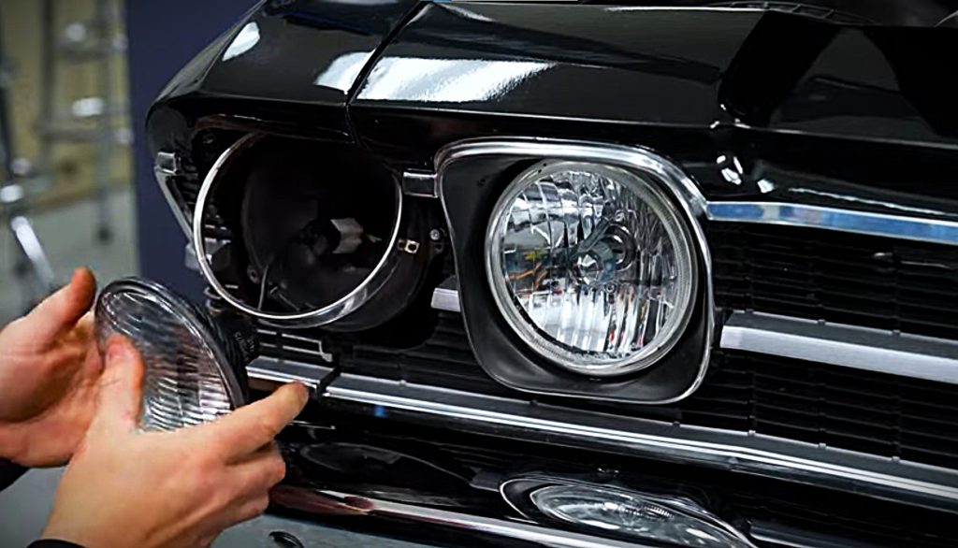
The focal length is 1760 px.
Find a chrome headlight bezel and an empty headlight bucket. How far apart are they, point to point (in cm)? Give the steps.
Chrome headlight bezel: at (477, 304), depth ≈ 109.1 cm
Empty headlight bucket: at (310, 234), depth ≈ 117.3 cm
Gap across the image ≈ 12.0 cm
Depth gap = 117.3 − 109.1 = 8.2 cm
Total distance = √(gap across the image² + depth gap²) = √(12.0² + 8.2²) = 14.5 cm
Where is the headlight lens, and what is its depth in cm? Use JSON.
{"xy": [591, 267], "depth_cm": 106.8}
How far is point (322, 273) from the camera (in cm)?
117.4
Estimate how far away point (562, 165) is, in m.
1.043
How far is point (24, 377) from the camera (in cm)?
116.5
